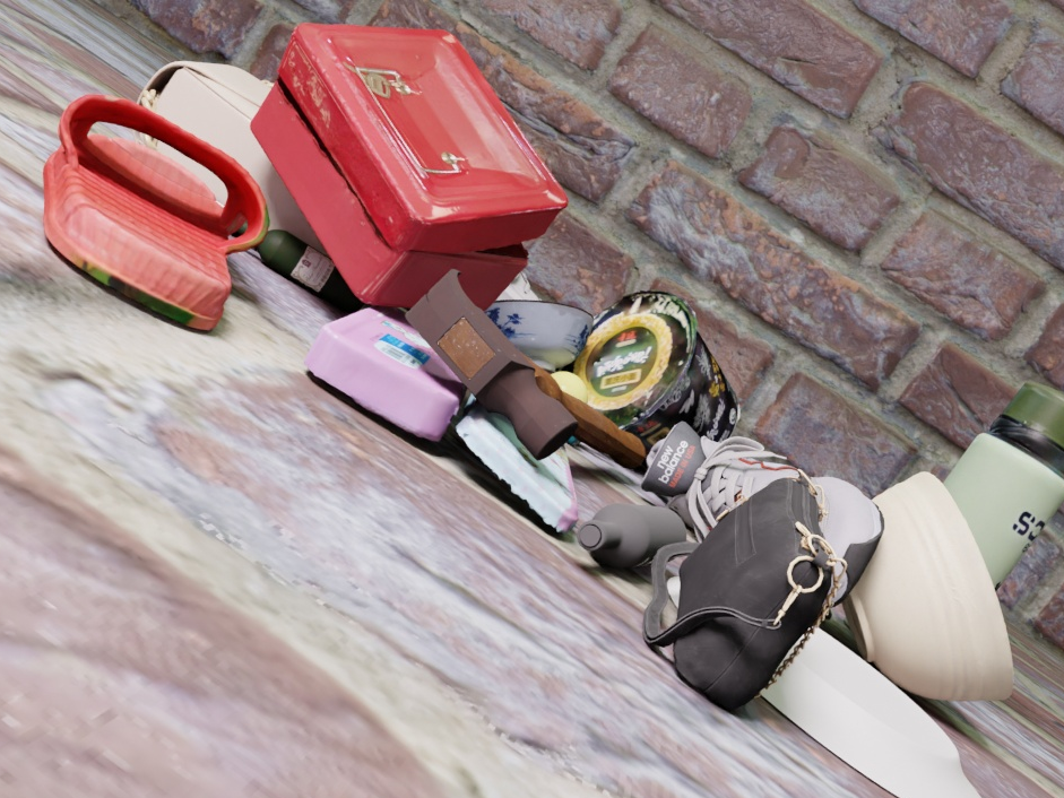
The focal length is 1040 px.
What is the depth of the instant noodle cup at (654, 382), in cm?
86.5
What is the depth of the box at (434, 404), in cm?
56.3
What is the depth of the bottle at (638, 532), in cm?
49.2
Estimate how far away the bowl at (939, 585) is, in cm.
67.6
